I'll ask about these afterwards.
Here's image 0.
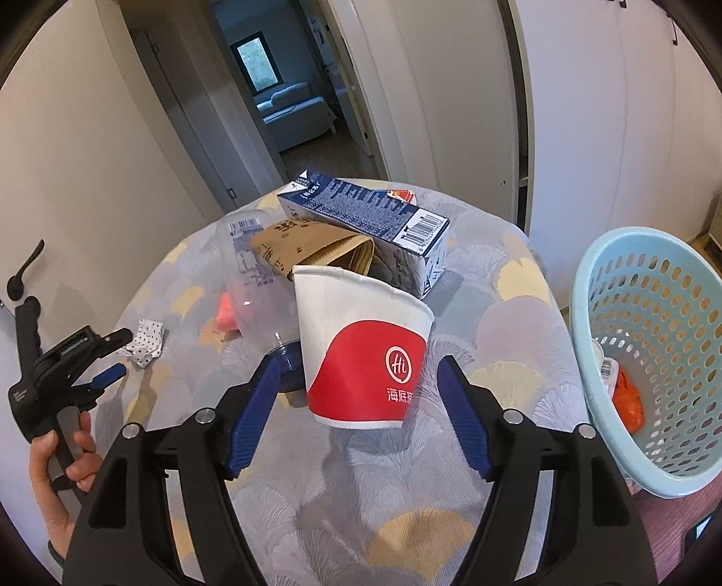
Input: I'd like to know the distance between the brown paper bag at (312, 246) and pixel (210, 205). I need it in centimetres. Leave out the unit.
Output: 123.9
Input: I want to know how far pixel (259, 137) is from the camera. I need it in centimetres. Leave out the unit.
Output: 185.5
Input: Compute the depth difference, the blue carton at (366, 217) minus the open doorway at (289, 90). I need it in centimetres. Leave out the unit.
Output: -324.7
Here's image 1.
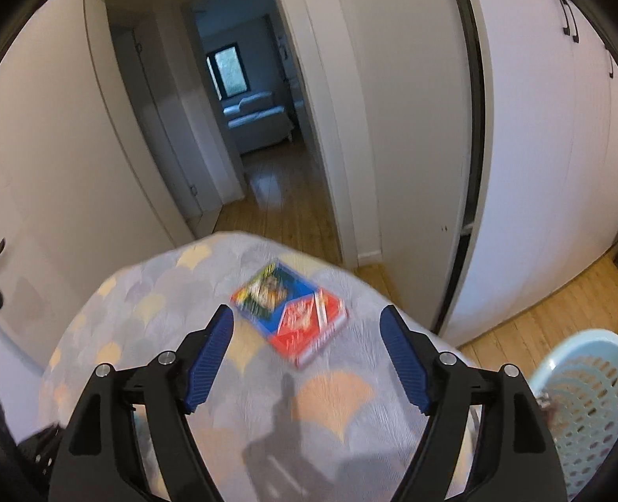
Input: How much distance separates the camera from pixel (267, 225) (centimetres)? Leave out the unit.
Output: 179.8
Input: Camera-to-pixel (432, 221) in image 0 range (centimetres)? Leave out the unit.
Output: 16.2
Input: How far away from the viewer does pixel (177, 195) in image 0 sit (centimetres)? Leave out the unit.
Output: 84.5
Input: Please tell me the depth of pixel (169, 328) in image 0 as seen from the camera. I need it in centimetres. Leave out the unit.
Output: 26.9
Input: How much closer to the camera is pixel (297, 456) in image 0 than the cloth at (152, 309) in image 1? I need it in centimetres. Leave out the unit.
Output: 9.5
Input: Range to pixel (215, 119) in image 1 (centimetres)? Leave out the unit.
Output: 175.4
